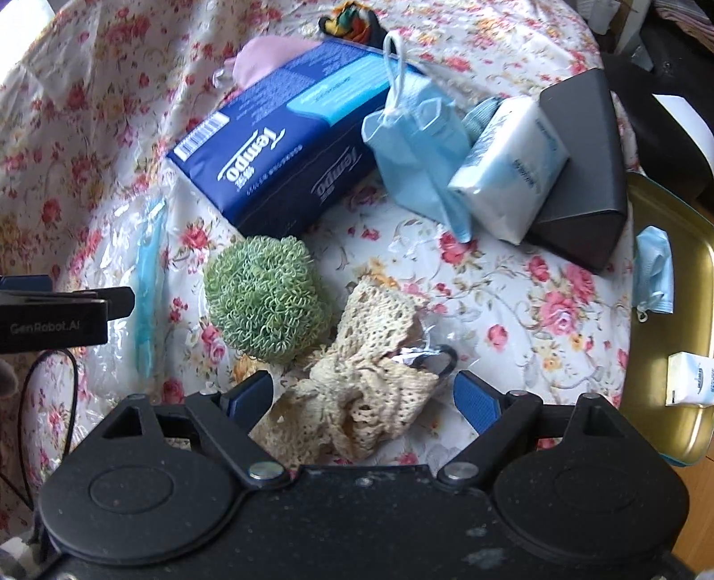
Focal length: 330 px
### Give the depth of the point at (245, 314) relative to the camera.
0.138 metres.

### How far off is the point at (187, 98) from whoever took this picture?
0.237 metres.

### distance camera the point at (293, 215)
0.179 metres.

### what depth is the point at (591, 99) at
0.164 metres.

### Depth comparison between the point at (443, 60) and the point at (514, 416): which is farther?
The point at (443, 60).

